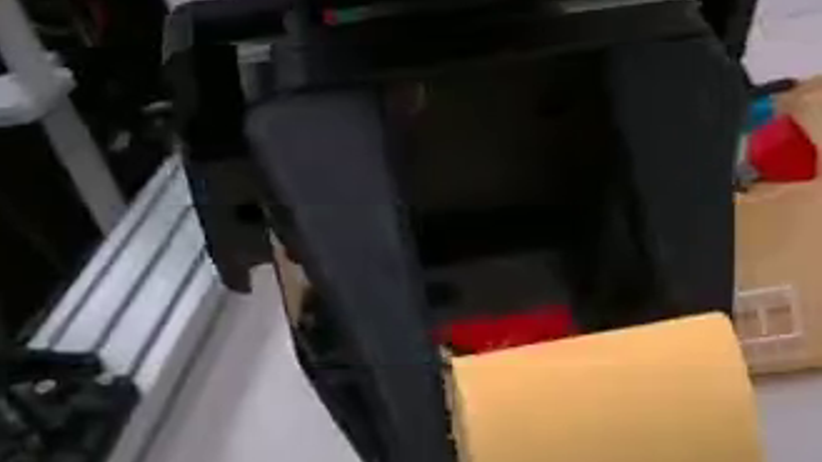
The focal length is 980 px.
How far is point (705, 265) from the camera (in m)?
0.14
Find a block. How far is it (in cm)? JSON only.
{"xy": [783, 151], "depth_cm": 59.4}
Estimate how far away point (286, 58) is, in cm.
15.1
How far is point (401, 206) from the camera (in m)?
0.14
